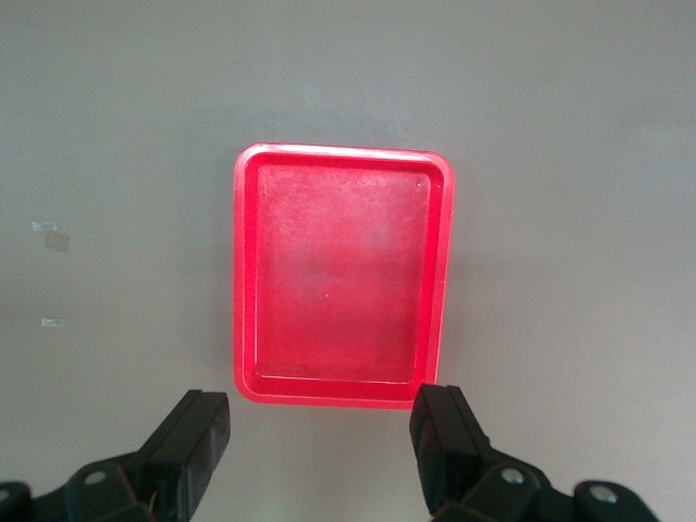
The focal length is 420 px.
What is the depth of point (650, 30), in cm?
49.9
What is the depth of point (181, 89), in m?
0.512
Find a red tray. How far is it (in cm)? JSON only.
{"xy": [342, 247], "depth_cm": 54.4}
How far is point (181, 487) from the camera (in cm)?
14.2
